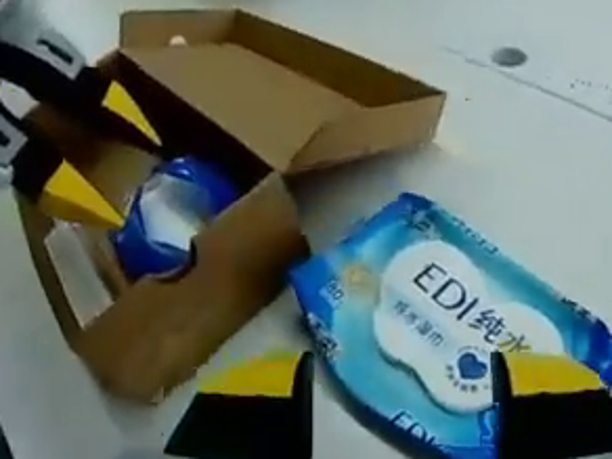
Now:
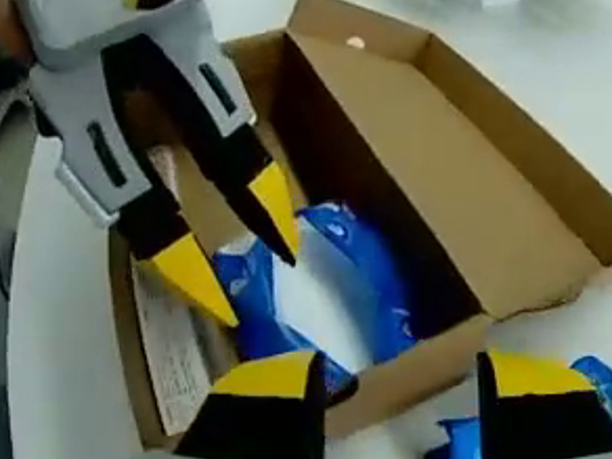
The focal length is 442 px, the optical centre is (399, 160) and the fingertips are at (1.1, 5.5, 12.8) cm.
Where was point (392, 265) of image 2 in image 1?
[226, 179]
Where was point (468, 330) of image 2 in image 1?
[266, 184]
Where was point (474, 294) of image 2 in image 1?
[268, 164]
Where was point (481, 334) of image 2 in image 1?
[278, 185]
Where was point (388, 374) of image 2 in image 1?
[219, 235]
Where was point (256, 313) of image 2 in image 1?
[135, 242]
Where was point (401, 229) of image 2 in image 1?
[222, 150]
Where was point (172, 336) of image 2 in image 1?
[82, 278]
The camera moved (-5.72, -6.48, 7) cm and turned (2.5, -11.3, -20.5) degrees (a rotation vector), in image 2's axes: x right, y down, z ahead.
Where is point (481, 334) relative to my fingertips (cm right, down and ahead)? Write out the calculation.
In image 1: (278, 185)
Lens distortion: too large to triangulate
Depth ≈ 18.2 cm
Right of the camera ≈ 3.6 cm
Down from the camera ≈ 7.7 cm
From the fingertips = (right, down, depth) - fingertips = (3.6, 7.7, 18.2) - (1.1, 5.5, 12.8) = (2.5, 2.2, 5.4) cm
Would the fingertips close on that exact spot? no
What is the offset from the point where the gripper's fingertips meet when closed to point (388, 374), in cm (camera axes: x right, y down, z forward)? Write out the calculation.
In image 1: (219, 235)
Lens distortion: too large to triangulate
Depth ≈ 16.1 cm
Right of the camera ≈ -0.4 cm
Down from the camera ≈ 8.5 cm
From the fingertips = (right, down, depth) - fingertips = (-0.4, 8.5, 16.1) - (1.1, 5.5, 12.8) = (-1.5, 3.0, 3.3) cm
Would the fingertips close on that exact spot? no
